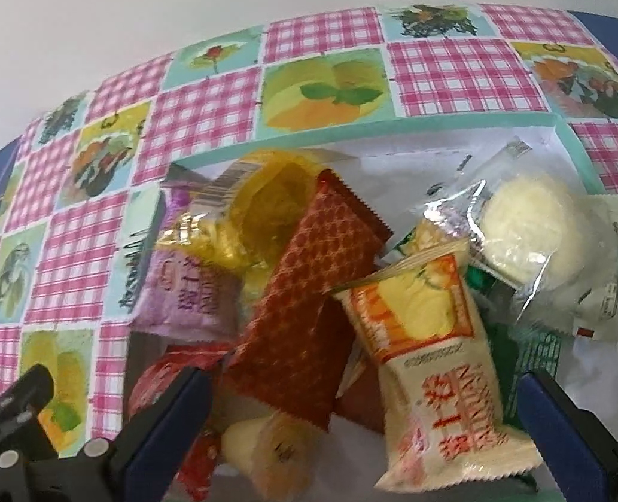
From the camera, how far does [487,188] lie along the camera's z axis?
0.154 m

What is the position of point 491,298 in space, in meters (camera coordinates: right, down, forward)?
(0.087, 0.023, 0.161)

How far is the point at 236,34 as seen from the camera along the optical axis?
0.373 m

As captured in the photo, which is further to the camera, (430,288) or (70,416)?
(70,416)

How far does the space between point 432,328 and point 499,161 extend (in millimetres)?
89

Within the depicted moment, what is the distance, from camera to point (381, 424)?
14.9 centimetres

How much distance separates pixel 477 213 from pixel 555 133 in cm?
12.9

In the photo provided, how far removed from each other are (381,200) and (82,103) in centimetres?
42.6

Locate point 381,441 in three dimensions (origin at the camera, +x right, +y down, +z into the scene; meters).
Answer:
(0.034, 0.096, 0.165)

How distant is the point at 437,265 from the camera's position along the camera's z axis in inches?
5.56

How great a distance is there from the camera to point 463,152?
23.4 cm

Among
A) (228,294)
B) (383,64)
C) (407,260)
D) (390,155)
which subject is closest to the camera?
(407,260)

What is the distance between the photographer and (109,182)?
0.320m

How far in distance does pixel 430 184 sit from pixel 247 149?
128 mm

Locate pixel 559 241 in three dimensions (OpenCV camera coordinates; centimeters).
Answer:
(10.3, -0.5, 12.7)

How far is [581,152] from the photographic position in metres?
0.184

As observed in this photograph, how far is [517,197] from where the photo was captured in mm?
141

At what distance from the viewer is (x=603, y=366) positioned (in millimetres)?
145

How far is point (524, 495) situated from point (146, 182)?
13.81 inches

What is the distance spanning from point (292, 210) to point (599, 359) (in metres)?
0.189

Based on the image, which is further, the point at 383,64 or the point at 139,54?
the point at 139,54

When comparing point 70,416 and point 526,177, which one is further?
point 70,416

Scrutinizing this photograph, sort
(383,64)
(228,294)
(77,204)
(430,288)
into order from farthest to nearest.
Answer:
(77,204)
(383,64)
(228,294)
(430,288)
